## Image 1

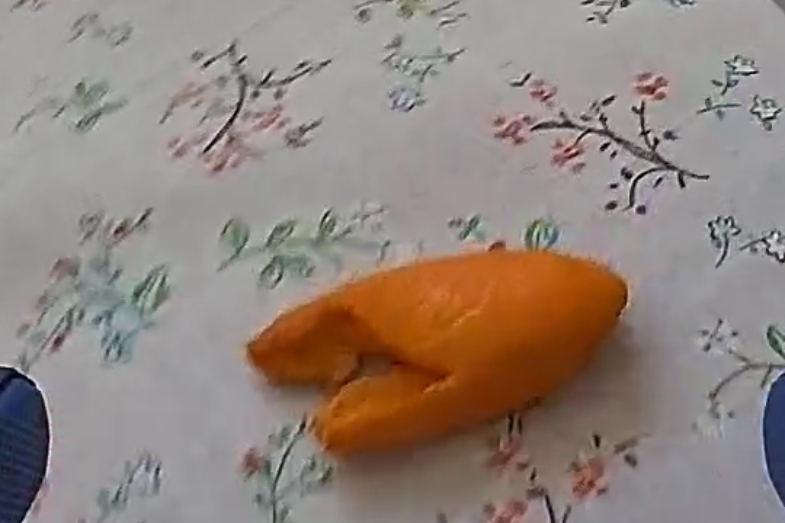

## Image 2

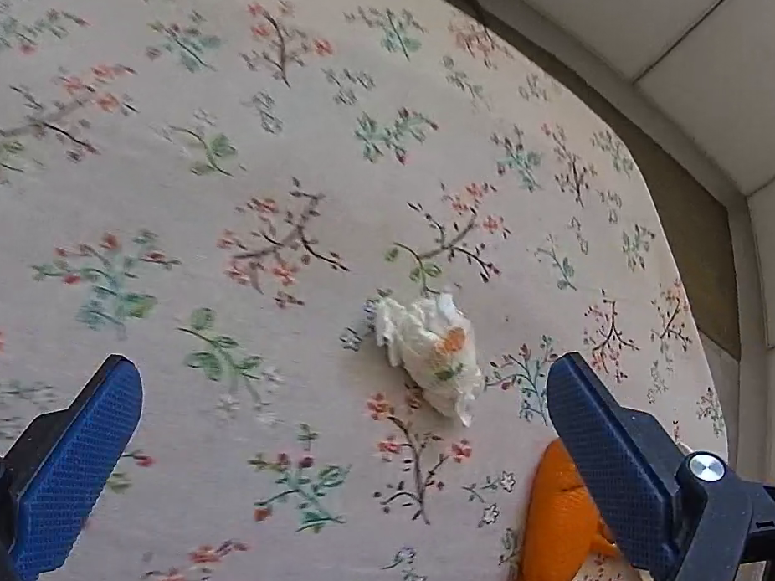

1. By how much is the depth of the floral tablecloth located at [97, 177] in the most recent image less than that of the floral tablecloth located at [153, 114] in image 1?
57 mm
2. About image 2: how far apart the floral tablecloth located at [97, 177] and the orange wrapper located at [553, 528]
251 mm
